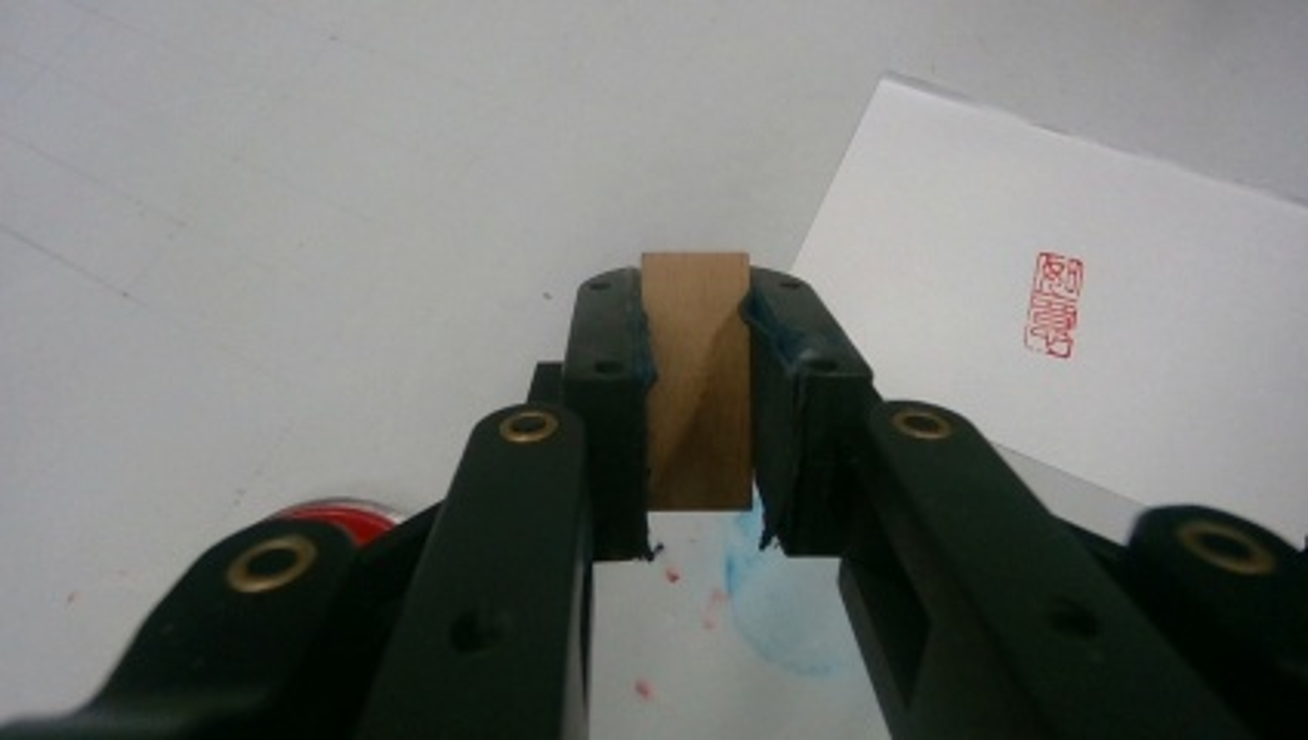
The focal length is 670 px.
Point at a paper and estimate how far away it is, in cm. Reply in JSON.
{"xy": [1056, 282], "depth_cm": 19.6}
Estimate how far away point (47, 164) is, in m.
0.249
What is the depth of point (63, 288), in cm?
23.1
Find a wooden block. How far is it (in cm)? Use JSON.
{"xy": [692, 285], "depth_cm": 10.5}
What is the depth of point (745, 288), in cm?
10.5
